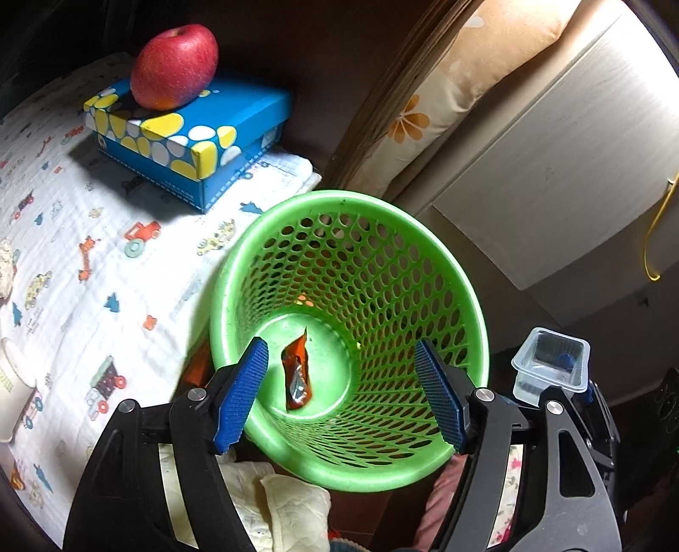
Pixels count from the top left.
(1) How much further from the camera does pixel <324, 147> appear to be than pixel <311, 474>?
Solution: Pixel <324, 147> sits 0.173 m further back.
(2) What's the z-distance of pixel <328, 76> from the camera?
Solution: It's about 0.224 m away.
(3) Determine whether pixel <142, 289> or pixel <346, 446> is closer to the camera.
Solution: pixel <142, 289>
(4) How much distance separates the camera from pixel <515, 426>?
Solution: Maybe 0.060 m.
